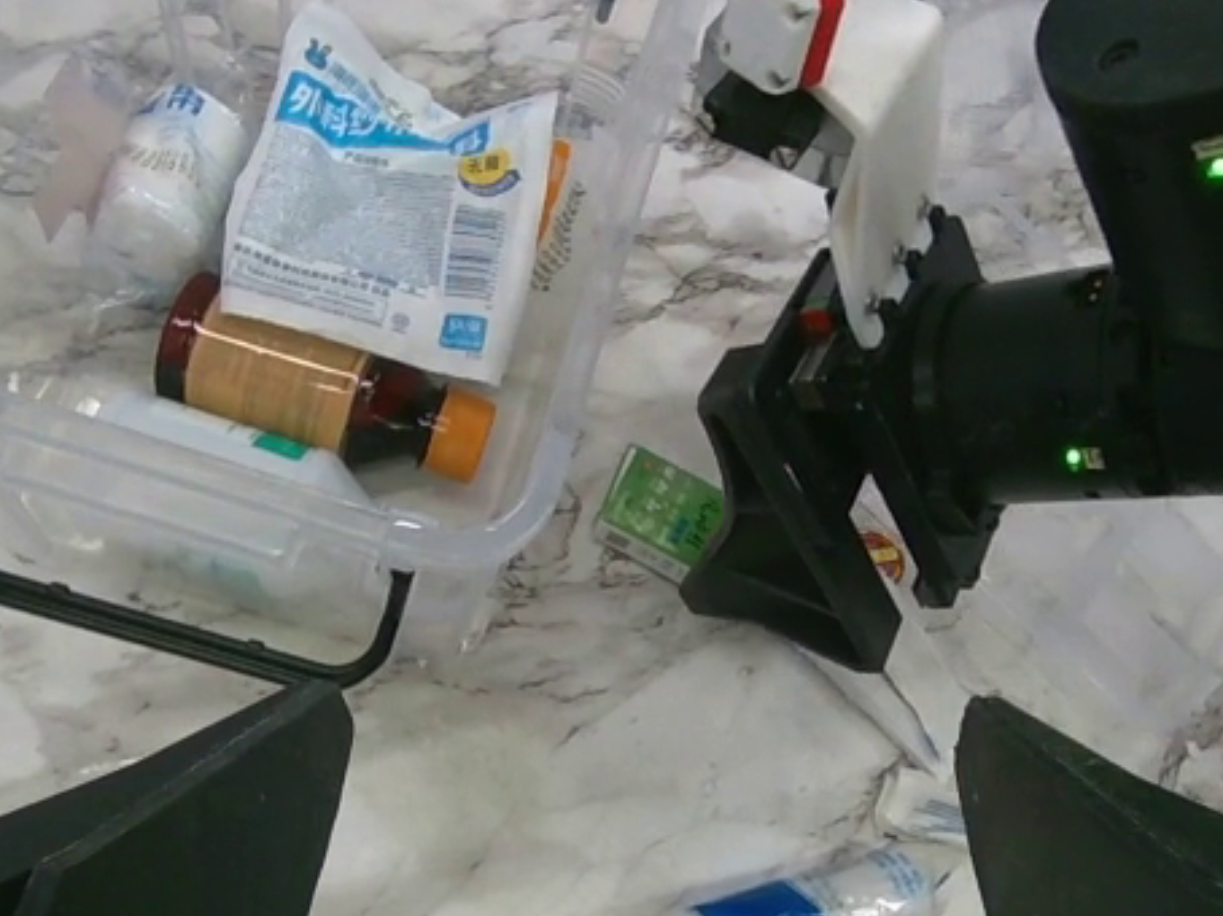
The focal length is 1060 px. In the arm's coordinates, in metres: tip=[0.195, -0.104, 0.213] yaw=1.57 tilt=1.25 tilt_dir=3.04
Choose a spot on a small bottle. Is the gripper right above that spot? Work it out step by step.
Small bottle: pixel (329, 394)
Spot straight below the gripper: (482, 865)
Error right in the picture ≈ -0.059 m
Error up in the picture ≈ 0.132 m
Picture right, in the arm's axes = (cos(yaw), sin(yaw)) = (cos(1.57), sin(1.57)) = (0.001, 1.000)
Picture up, in the arm's axes = (-sin(yaw), cos(yaw)) = (-1.000, 0.001)
Move = error right × picture right + error up × picture up = -0.059 × (0.001, 1.000) + 0.132 × (-1.000, 0.001) = (-0.132, -0.059) m
New position = tip + move = (0.195, -0.104) + (-0.132, -0.059) = (0.063, -0.163) m
Distance to move = √((-0.132)² + (-0.059)²) = 0.145 m
Lined up (within 0.02 m)? 0.145 ≥ 0.02, so no
